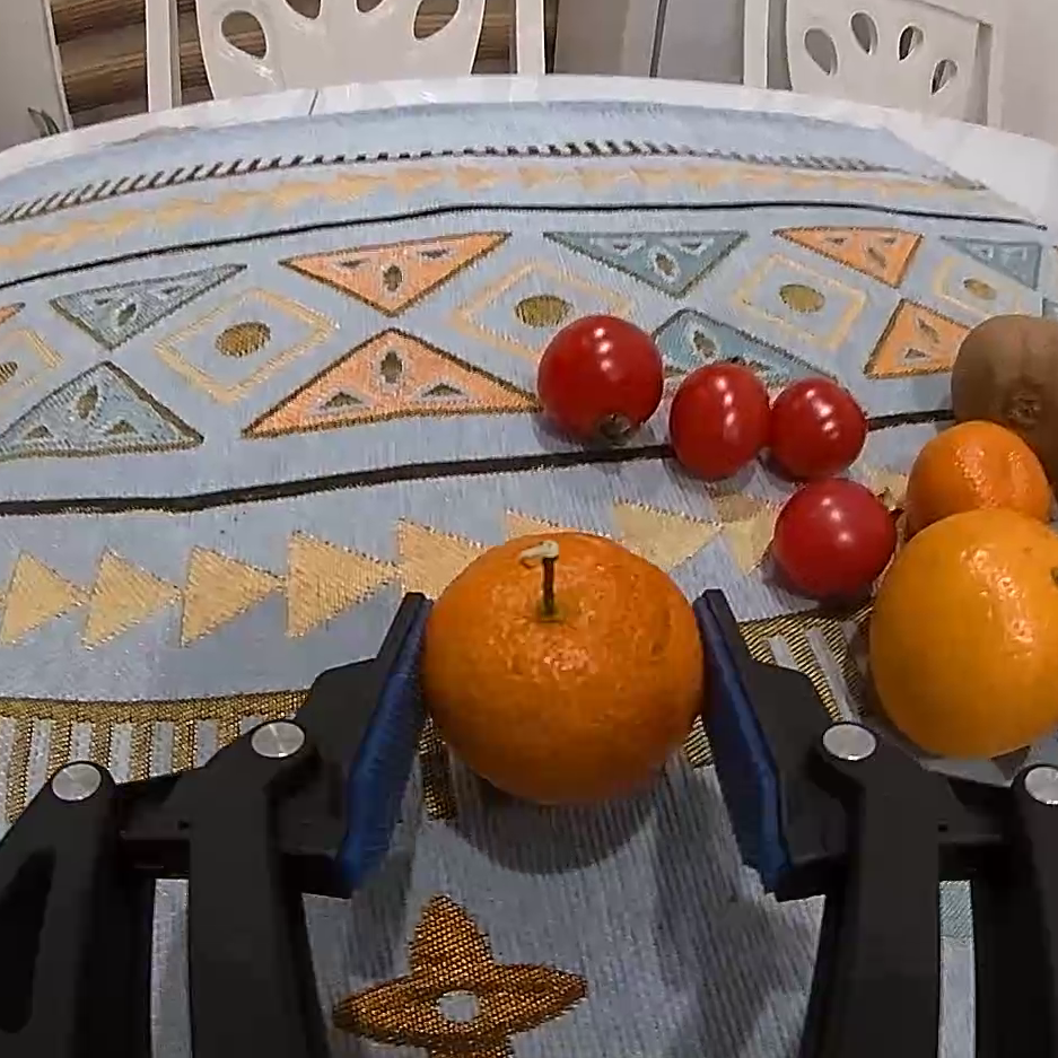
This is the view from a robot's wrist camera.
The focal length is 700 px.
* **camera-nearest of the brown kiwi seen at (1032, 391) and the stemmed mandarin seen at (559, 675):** The stemmed mandarin.
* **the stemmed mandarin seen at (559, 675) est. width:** 43 mm.
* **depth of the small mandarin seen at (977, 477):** 155 mm.
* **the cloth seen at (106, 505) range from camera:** 159 mm.
